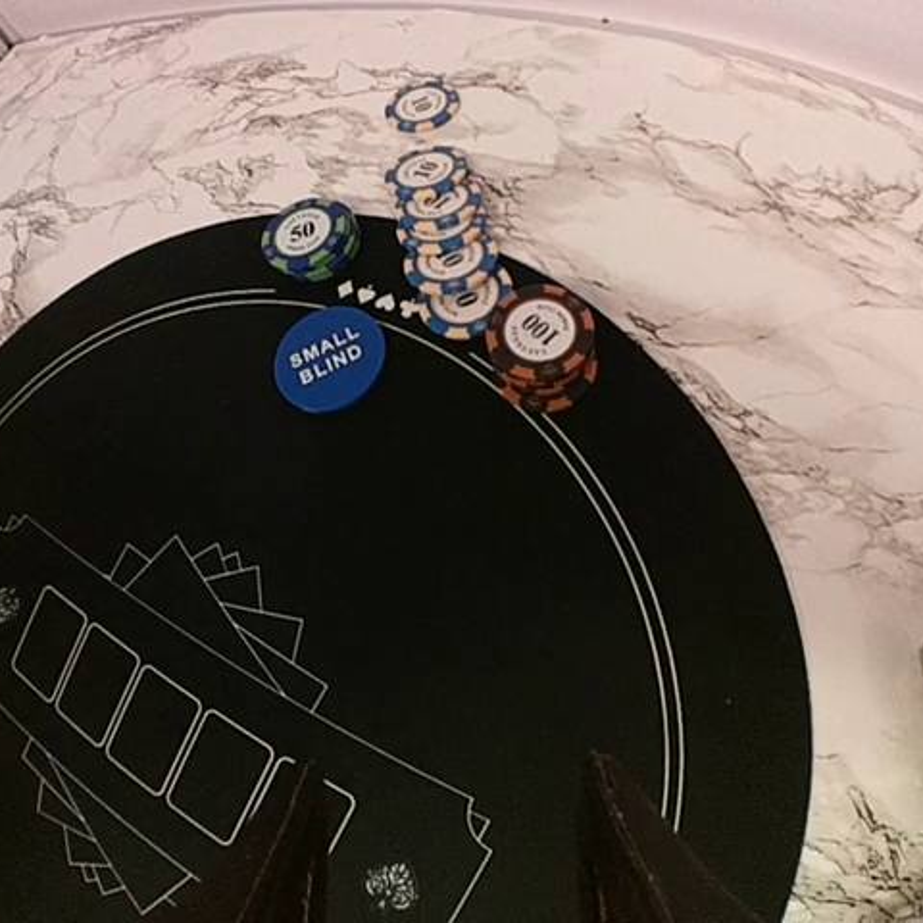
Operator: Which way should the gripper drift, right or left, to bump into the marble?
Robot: right
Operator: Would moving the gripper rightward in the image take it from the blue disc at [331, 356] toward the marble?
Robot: yes
